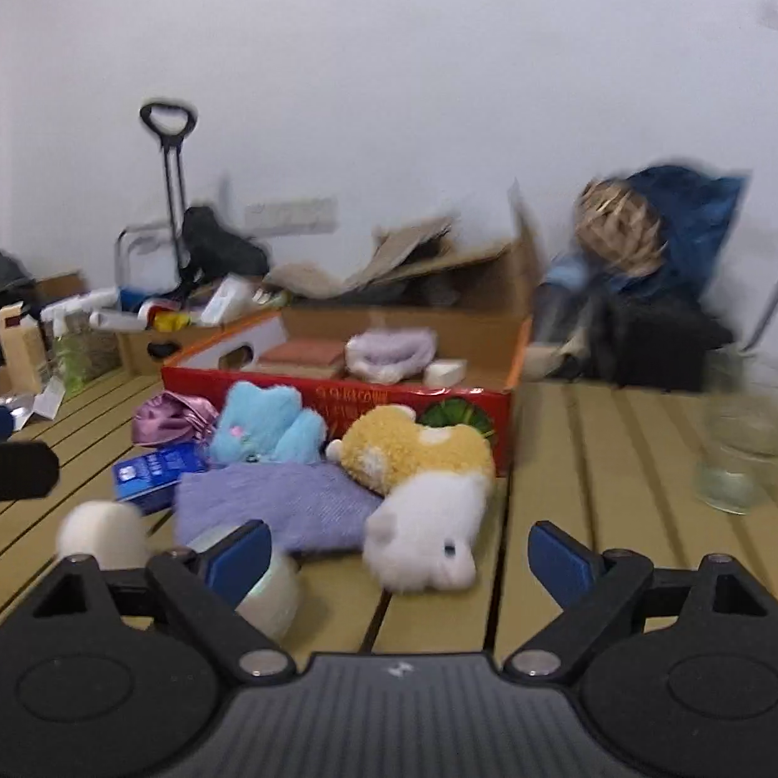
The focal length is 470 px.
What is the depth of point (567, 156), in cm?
87.3
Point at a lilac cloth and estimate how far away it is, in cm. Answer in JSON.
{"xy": [312, 508], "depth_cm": 26.8}
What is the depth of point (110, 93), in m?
0.989
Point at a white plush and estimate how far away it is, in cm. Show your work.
Position in the image: (423, 528)
Edges: (366, 524), (476, 536)
Size in pixels = √((476 - 366)² + (536 - 524)²) = 111 px
Real size ≈ 6.0 cm
Distance = focal length × real size / size in pixels = 470 × 6.0 / 111 = 25.4 cm
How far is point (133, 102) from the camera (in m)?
0.999
